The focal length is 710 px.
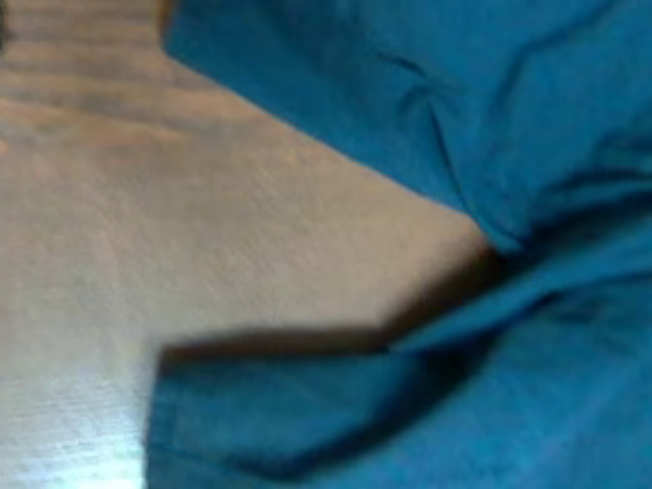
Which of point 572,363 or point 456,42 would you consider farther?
point 456,42

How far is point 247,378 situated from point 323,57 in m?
0.139

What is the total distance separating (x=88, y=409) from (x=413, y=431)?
13.6cm

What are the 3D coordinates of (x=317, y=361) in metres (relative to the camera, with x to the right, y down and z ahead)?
(-0.004, 0.049, 0.295)

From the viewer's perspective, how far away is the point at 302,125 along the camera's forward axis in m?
0.311

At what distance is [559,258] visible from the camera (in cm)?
30.9

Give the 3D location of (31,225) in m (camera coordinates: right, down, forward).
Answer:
(-0.123, -0.008, 0.290)

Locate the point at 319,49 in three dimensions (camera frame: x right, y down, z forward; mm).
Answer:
(-3, -83, 306)

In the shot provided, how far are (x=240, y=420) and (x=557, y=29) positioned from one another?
226 mm

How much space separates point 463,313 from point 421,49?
0.386ft

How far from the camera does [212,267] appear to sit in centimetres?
30.5

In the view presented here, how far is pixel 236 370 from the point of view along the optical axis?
287 mm

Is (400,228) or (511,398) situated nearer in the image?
(511,398)

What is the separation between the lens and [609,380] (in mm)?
300

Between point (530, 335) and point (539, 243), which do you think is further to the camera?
point (539, 243)

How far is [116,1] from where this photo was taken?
300 mm

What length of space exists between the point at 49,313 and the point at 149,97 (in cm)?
10.0

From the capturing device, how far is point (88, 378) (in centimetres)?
29.3

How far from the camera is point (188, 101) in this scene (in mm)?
305

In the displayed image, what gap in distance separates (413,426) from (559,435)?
70 mm

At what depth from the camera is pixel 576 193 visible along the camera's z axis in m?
0.331
